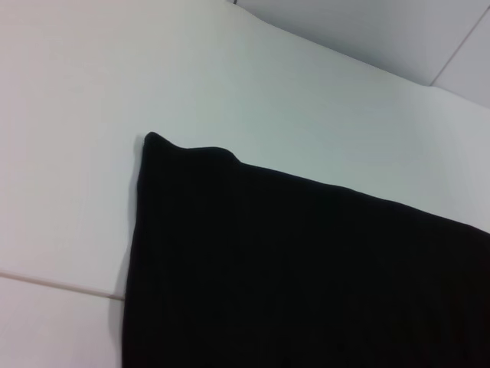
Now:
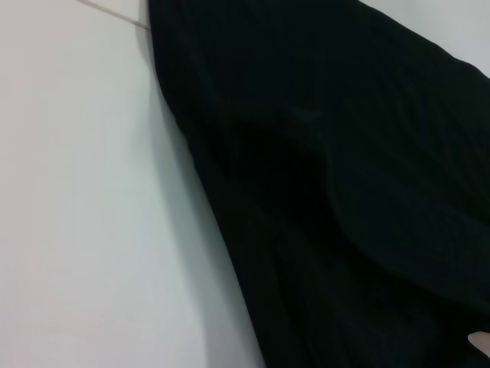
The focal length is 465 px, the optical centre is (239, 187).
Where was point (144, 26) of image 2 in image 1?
[120, 298]
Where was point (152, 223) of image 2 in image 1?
out of view
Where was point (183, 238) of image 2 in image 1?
out of view
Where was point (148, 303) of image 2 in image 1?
out of view
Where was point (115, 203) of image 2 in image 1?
out of view
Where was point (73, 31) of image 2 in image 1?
[40, 327]
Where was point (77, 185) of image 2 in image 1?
out of view
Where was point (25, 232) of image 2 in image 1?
out of view
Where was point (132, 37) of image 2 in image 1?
[103, 316]
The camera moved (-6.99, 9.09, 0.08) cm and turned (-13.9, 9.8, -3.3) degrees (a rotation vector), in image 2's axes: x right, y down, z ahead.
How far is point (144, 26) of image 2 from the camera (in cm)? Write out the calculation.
Same point in image 1: (120, 298)
Lens distortion: small
With the camera's turn undone = (120, 298) rotated by (13.9, -9.8, 3.3) degrees = (31, 177)
Parallax in y = 177 - 26 = 151 px
Pixels from centre = 177 - 187 = -10 px
Depth = (focal length * move down - pixels from centre * move ahead) / parallax = (465 * 9.09 - (-10) * 0.08) / 151 = (4226.85 - (-0.8)) / 151 = 4227.65 / 151 = 28.0 cm
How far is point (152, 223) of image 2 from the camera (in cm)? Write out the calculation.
Same point in image 1: out of view, so can't triangulate
Estimated depth ~ 21.3 cm
